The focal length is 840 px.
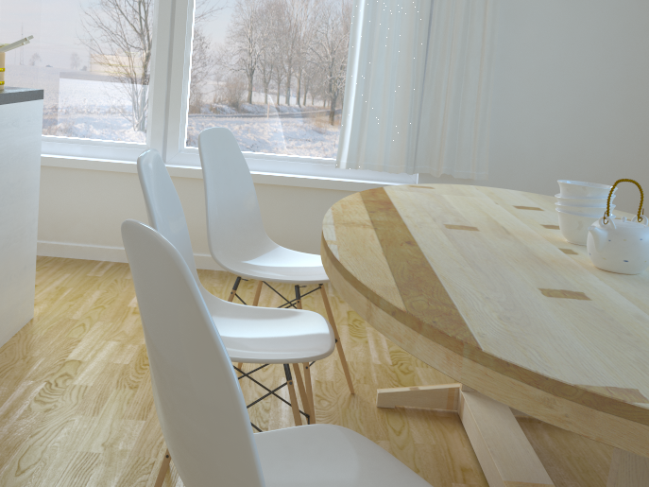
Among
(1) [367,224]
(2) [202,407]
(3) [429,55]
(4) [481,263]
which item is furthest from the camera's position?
(3) [429,55]

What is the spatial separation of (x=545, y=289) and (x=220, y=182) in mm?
1391

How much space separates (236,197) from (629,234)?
4.68 feet

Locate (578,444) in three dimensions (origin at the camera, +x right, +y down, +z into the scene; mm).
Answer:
(811, 638, 2784)

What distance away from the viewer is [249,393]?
2.93 meters

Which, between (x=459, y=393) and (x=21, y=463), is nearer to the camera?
(x=21, y=463)

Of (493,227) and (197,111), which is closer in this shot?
(493,227)

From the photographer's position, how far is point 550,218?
2.59 meters

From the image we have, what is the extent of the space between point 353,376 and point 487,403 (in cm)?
57

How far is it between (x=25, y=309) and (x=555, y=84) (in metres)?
2.82

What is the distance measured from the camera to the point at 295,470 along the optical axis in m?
1.47

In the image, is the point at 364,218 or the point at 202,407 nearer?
the point at 202,407

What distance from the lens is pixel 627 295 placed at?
173 centimetres

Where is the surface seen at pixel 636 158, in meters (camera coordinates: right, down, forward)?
(1.64, -0.45, 4.44)

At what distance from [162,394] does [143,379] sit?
1801 millimetres

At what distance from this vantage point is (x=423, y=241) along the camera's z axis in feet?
6.83

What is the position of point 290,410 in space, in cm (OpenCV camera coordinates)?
(-11, 55, 283)

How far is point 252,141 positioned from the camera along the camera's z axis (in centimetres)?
447

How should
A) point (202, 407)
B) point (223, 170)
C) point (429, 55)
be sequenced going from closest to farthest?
point (202, 407) < point (223, 170) < point (429, 55)

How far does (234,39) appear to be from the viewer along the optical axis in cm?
435

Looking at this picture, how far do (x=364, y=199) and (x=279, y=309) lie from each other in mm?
550

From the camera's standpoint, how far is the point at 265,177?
14.3 ft

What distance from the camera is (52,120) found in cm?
443
